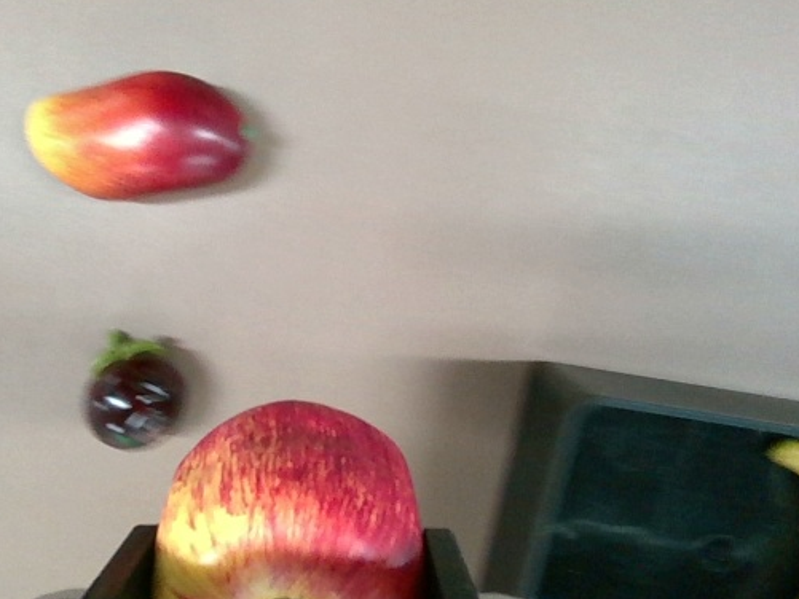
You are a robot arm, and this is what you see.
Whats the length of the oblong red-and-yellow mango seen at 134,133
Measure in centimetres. About 11.3 cm.
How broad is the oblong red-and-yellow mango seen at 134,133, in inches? About 2.4 in.
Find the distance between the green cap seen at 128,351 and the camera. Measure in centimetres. About 37.2 cm.
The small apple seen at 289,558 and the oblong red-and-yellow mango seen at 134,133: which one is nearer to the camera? The small apple.
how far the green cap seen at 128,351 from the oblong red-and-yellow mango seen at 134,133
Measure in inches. About 5.1 in.
